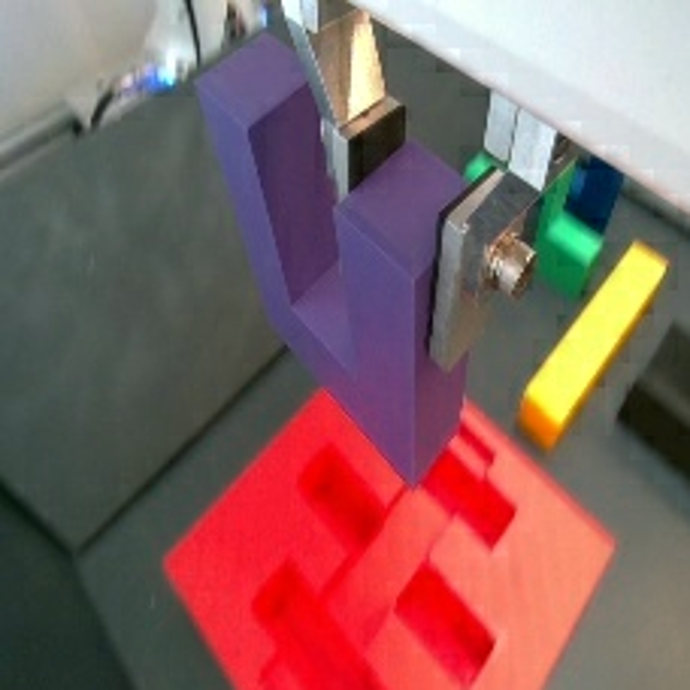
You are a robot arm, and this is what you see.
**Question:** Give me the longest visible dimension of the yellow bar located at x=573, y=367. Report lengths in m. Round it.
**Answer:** The maximum extent of the yellow bar located at x=573, y=367 is roughly 0.21 m.

